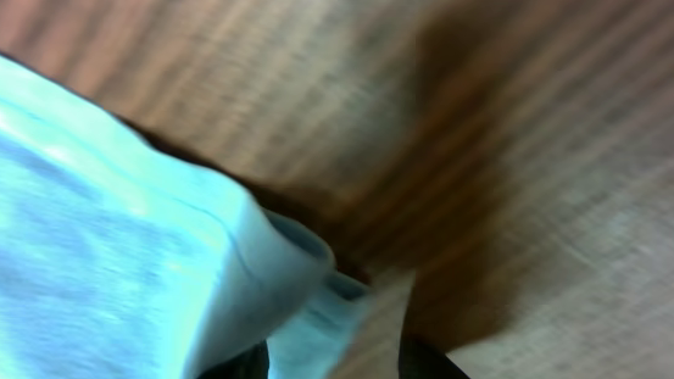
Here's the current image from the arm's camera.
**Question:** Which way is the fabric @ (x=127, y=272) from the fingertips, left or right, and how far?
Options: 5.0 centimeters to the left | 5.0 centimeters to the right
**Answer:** 5.0 centimeters to the left

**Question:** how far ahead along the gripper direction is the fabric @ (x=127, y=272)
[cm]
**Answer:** 0.8 centimeters

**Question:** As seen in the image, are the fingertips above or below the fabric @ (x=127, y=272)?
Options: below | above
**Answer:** below

